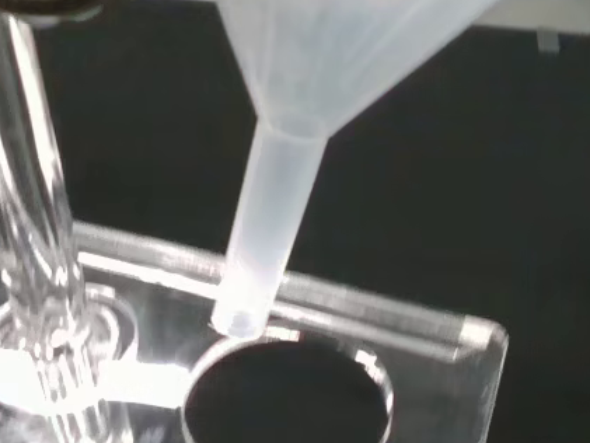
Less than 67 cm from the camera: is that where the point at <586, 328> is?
yes
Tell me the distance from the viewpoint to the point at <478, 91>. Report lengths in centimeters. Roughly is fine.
about 67 cm
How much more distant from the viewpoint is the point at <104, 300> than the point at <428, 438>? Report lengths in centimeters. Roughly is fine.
about 7 cm
